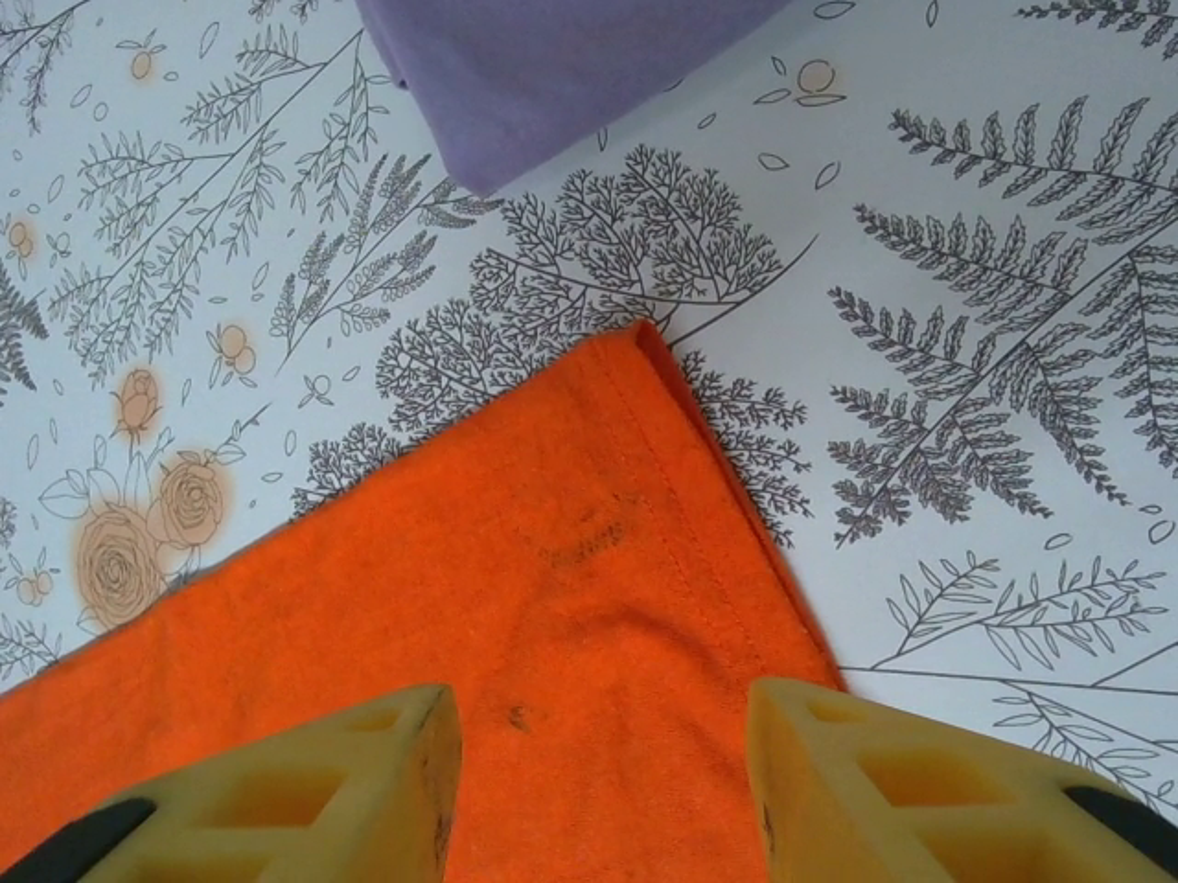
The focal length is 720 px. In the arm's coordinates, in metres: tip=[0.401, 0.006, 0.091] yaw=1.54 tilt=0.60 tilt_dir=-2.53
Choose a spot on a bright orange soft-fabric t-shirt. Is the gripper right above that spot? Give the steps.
Bright orange soft-fabric t-shirt: at (571, 561)
Going straight down, the gripper lands at: (724, 605)
Gap right in the image ~ -0.036 m
Gap up in the image ~ 0.009 m
Image right, in the arm's axes = (cos(yaw), sin(yaw)) = (cos(1.54), sin(1.54)) = (0.031, 1.000)
Image up, in the arm's axes = (-sin(yaw), cos(yaw)) = (-1.000, 0.031)
Move = gap right * image right + gap up * image up = -0.036 * (0.031, 1.000) + 0.009 * (-1.000, 0.031) = (-0.010, -0.036) m
New position = tip + move = (0.401, 0.006) + (-0.010, -0.036) = (0.391, -0.030) m
Length of the move = sqrt((-0.010)**2 + (-0.036)**2) = 0.037 m
Lined up (within 0.02 m)? 0.037 >= 0.02, so no
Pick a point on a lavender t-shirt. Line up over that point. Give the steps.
Lavender t-shirt: at (512, 81)
Going straight down, the gripper lands at: (724, 605)
Gap right in the image ~ -0.040 m
Gap up in the image ~ 0.119 m
Image right, in the arm's axes = (cos(yaw), sin(yaw)) = (cos(1.54), sin(1.54)) = (0.031, 1.000)
Image up, in the arm's axes = (-sin(yaw), cos(yaw)) = (-1.000, 0.031)
Move = gap right * image right + gap up * image up = -0.040 * (0.031, 1.000) + 0.119 * (-1.000, 0.031) = (-0.120, -0.036) m
New position = tip + move = (0.401, 0.006) + (-0.120, -0.036) = (0.281, -0.030) m
Length of the move = sqrt((-0.120)**2 + (-0.036)**2) = 0.125 m
Already lined up (within 0.02 m)? 0.125 >= 0.02, so no
